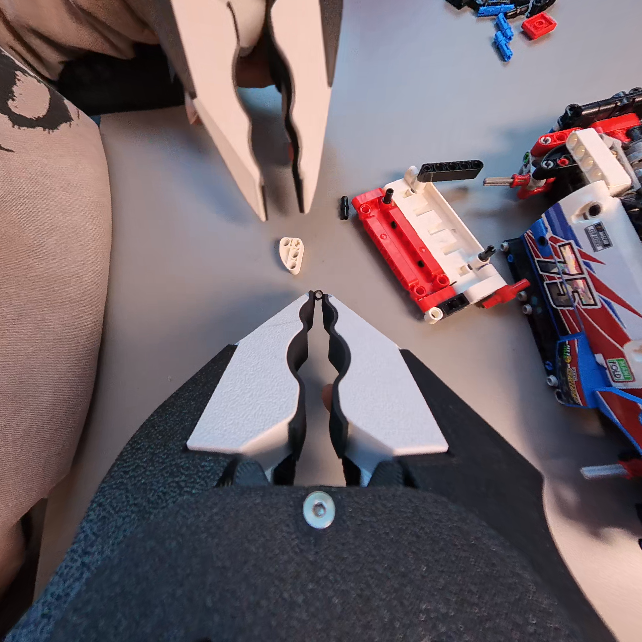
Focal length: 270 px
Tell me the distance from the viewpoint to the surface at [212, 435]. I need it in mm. Estimated at 66 millimetres.
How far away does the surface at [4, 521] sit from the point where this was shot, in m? Roughly 0.139 metres from the viewpoint.
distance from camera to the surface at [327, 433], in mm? Close to 158 millimetres.
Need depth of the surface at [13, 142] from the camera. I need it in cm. Maybe 16.7 centimetres.
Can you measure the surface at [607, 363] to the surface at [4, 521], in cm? roughly 30.3 centimetres
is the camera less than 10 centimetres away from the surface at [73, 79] no
